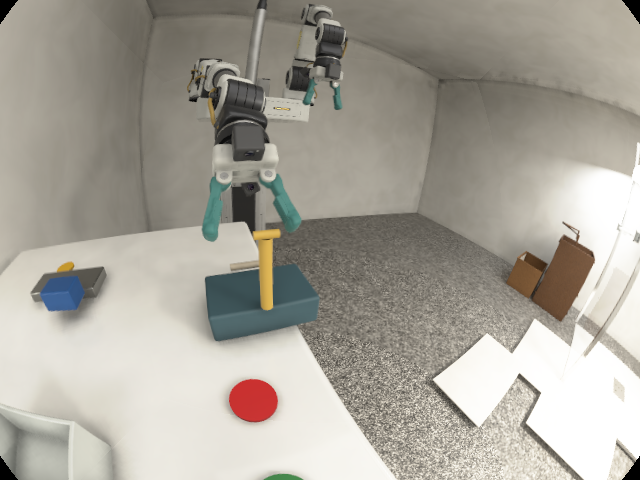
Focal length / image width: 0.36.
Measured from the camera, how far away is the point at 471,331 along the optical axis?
1.448 m

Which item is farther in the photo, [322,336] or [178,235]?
[322,336]

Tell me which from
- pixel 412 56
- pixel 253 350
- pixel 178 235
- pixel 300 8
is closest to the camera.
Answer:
pixel 253 350

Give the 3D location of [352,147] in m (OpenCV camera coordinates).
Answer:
(0.446, -1.271, 3.004)

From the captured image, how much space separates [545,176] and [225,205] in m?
3.544

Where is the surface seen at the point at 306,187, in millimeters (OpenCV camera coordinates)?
(-176, -684, 2977)

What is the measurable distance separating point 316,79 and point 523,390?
78.36 inches

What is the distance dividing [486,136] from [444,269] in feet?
7.237

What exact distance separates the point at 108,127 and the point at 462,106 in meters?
4.448

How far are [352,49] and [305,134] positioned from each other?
54.99 inches

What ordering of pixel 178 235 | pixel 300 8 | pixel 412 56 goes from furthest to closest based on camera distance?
pixel 412 56, pixel 300 8, pixel 178 235

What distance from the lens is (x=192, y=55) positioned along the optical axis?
164.4 cm

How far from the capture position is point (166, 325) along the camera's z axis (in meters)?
0.286

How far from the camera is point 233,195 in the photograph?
1.017m

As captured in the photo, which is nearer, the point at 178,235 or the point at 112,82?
the point at 178,235

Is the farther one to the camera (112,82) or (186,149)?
(186,149)

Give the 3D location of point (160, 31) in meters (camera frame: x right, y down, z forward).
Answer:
(-1.688, -2.207, 1.316)

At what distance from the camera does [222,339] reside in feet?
0.927

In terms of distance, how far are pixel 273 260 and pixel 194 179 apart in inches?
51.76

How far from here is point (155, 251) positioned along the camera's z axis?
1.523 feet

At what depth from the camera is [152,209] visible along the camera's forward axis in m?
2.185

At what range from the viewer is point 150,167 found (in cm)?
198.8

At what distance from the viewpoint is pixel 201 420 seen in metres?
0.176
